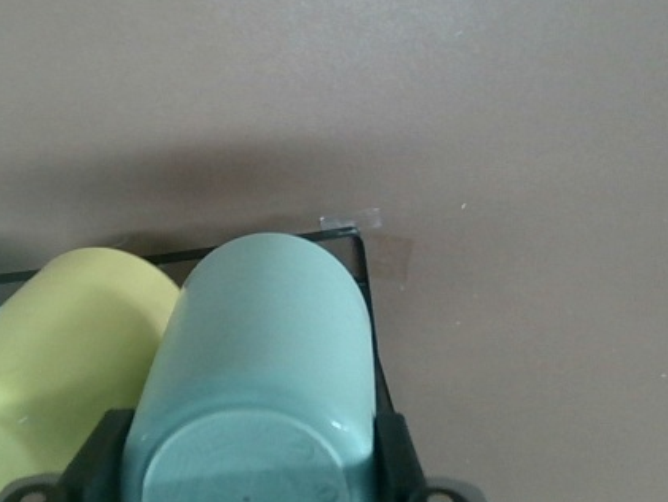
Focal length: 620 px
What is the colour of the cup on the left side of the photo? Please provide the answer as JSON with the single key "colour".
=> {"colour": "yellow"}
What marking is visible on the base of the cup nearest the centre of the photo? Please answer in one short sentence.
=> A raised circular rim is visible around its base.
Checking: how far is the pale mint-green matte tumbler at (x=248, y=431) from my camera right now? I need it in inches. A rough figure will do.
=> 5 in
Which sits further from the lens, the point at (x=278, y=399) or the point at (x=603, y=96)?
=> the point at (x=603, y=96)
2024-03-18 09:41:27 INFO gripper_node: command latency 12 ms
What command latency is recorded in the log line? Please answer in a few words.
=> 12 ms
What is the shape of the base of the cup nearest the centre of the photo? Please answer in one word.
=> Round
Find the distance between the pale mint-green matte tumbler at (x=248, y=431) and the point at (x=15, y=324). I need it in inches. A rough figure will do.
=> 4 in
